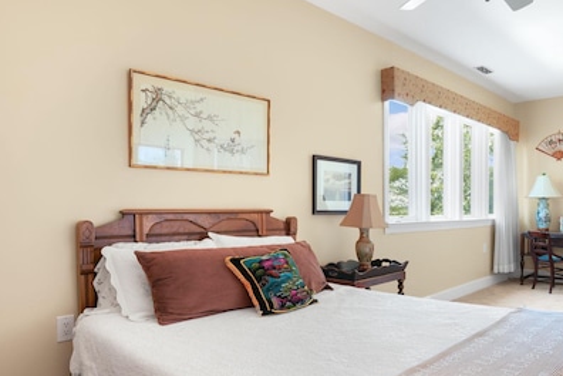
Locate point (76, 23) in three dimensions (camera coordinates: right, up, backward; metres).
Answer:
(-0.99, 0.81, -2.35)

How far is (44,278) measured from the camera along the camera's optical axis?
2.23 metres

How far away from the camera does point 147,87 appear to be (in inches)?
100

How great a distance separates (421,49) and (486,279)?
10.4 feet

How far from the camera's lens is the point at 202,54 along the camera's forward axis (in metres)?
2.79

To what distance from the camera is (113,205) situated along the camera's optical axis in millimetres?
2419

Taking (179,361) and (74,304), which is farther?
(74,304)

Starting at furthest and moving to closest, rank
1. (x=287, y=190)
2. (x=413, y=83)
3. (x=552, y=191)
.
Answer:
(x=552, y=191) > (x=413, y=83) > (x=287, y=190)

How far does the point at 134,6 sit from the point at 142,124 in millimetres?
643

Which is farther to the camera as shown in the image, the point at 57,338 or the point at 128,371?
the point at 57,338

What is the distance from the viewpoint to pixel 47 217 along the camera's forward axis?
7.36 ft

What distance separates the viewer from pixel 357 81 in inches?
147

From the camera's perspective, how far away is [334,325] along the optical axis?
1.81 metres

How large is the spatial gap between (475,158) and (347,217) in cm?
304

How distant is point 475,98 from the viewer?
5203mm

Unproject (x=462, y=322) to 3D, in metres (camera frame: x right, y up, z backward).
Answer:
(0.79, -0.59, -1.73)

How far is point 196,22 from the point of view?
109 inches

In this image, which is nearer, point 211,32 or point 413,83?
point 211,32

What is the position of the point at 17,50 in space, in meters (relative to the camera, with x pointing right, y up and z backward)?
(-1.19, 0.62, -2.21)

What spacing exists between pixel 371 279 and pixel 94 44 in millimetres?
2254

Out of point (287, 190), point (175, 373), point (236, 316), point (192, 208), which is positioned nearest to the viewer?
point (175, 373)

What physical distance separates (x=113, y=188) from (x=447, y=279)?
3703 millimetres

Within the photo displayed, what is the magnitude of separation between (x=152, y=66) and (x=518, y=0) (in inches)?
85.0
